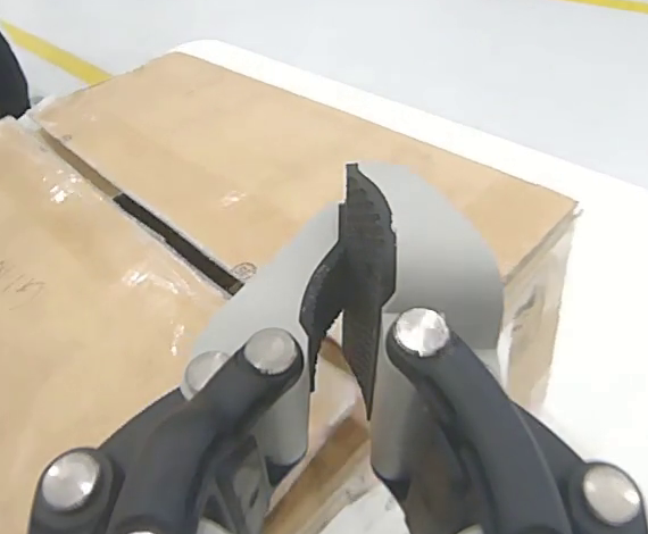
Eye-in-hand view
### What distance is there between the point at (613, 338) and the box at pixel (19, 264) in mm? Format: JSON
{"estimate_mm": 342}

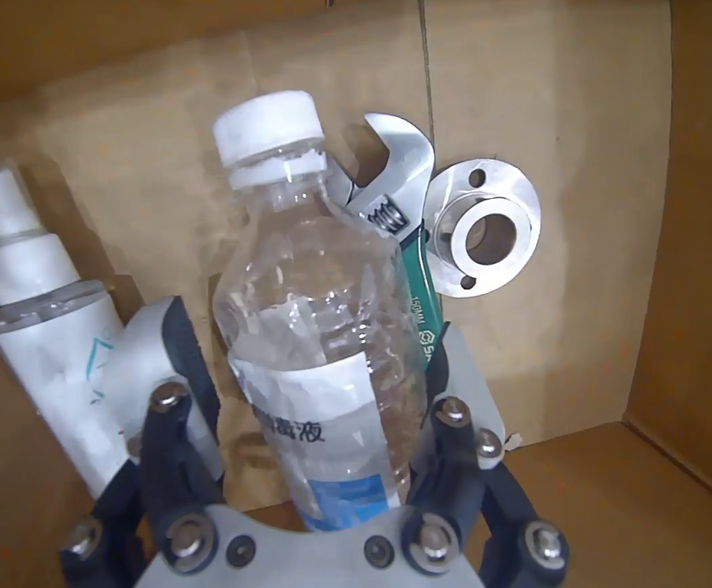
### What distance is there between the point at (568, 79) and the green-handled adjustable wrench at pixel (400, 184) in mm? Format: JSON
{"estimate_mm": 82}

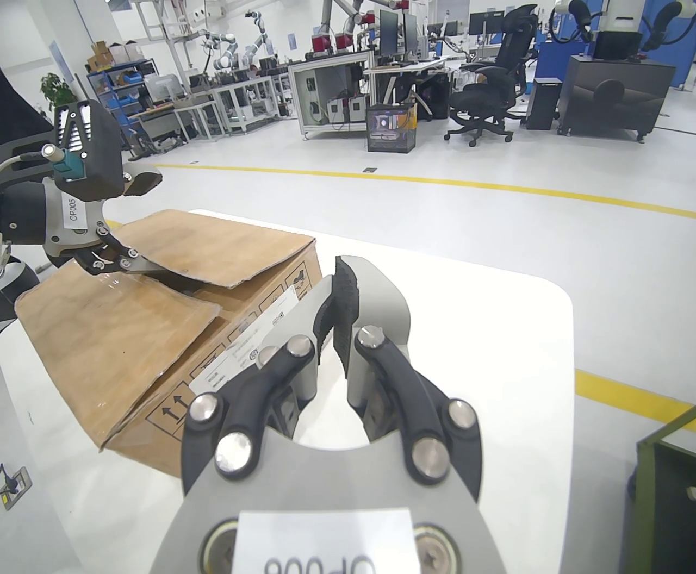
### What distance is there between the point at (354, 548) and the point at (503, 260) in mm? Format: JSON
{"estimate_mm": 1553}

